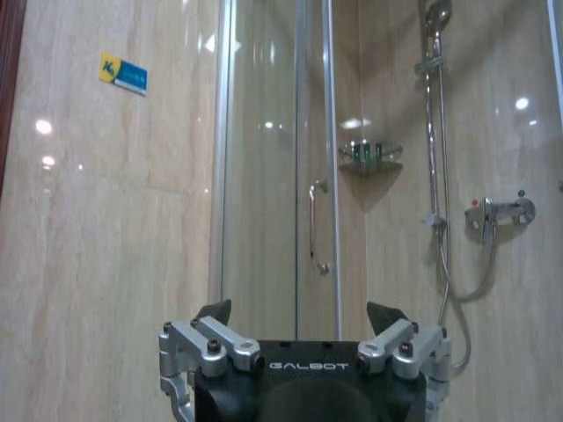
Does the point at (x=77, y=277) appear deeper in the image than the point at (x=156, y=162)? Return a boolean.
Answer:
False
How much more distant from the viewpoint is the point at (x=460, y=319) than the point at (x=219, y=276) (m)? Number only.
Answer:
0.217
Give an estimate of the distance between the point at (x=373, y=66) and the point at (x=77, y=277). Report lengths in m. Number only.
Answer:
1.414
Depth estimate for the point at (x=127, y=346), please. Report lengths in m. Number only.
Answer:
0.744
Does the point at (x=134, y=45) fall at a range of less than 2 m from the camera? Return a boolean.
Answer:
True
Determine whether the point at (x=373, y=66) is located at a distance greater than 2 m from the camera. Return a boolean.
Answer:
False
